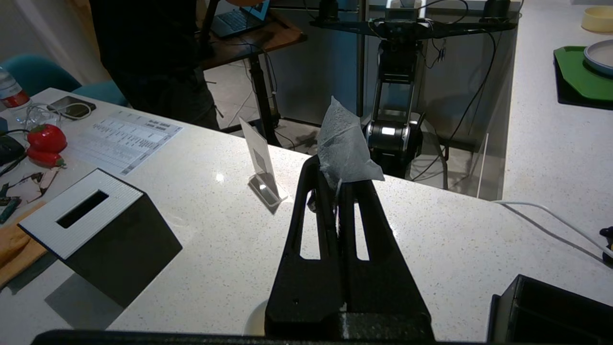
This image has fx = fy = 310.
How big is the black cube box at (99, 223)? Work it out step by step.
Real span ≈ 19.9 cm
Endpoints: (61, 193), (159, 272)
Apparent span = √((159 - 61)² + (272 - 193)²) = 126 px
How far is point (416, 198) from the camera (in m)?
0.602
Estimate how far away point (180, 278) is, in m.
0.537
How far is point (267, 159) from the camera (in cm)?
56.8
